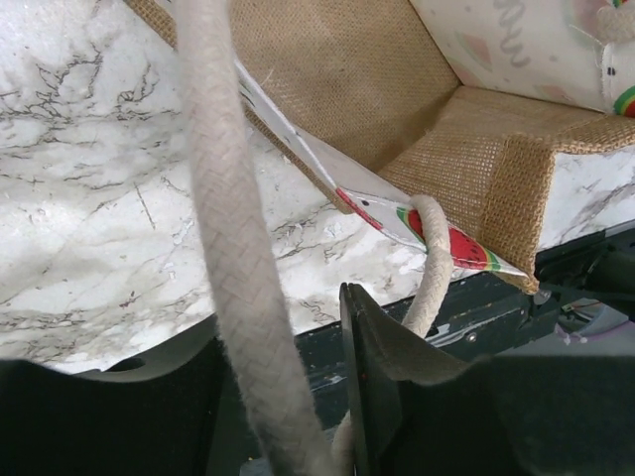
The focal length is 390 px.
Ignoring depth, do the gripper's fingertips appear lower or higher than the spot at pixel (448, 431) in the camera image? higher
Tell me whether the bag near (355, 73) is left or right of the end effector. right
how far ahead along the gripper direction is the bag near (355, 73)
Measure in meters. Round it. 0.17
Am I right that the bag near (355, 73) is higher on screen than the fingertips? yes
